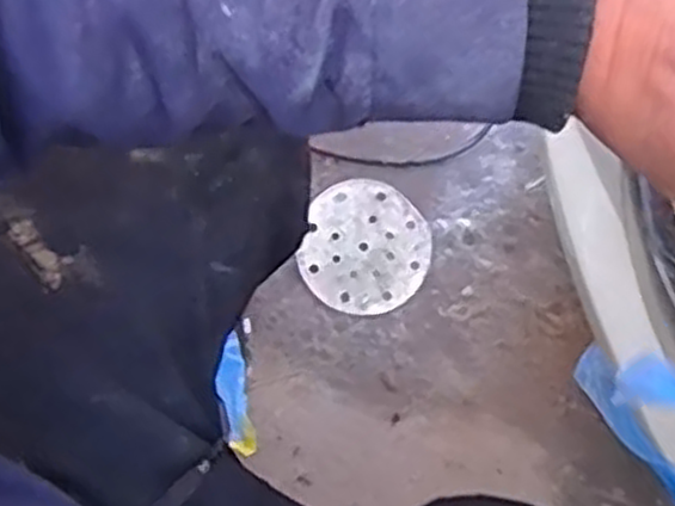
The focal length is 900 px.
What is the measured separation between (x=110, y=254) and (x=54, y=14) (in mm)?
202

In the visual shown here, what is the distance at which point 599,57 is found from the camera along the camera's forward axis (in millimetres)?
286

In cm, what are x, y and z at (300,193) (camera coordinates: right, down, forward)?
(-2.2, -3.6, 54.2)

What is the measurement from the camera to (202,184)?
465 millimetres

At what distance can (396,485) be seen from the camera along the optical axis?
2.952 feet

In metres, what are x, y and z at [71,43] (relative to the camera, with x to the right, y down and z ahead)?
(-0.083, -0.065, 0.280)

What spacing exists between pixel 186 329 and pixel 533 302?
556mm

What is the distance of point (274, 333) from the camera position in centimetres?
94.4

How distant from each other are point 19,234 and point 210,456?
0.156 meters

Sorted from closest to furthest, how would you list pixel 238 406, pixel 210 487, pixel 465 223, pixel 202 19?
pixel 202 19, pixel 210 487, pixel 238 406, pixel 465 223

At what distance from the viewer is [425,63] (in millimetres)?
286

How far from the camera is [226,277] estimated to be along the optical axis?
49.7 cm

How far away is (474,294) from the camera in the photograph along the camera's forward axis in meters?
0.969

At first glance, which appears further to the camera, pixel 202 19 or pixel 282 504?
pixel 282 504

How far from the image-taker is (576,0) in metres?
0.276

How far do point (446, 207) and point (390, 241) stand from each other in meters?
0.076

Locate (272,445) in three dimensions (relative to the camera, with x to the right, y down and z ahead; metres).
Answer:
(-0.066, 0.196, 0.915)

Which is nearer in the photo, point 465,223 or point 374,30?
point 374,30

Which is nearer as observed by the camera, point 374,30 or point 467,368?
point 374,30

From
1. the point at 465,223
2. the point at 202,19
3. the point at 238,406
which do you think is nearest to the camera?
the point at 202,19

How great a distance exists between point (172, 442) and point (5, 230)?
0.142 metres

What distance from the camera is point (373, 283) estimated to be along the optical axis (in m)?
0.964

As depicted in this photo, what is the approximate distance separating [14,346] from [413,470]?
1.751ft
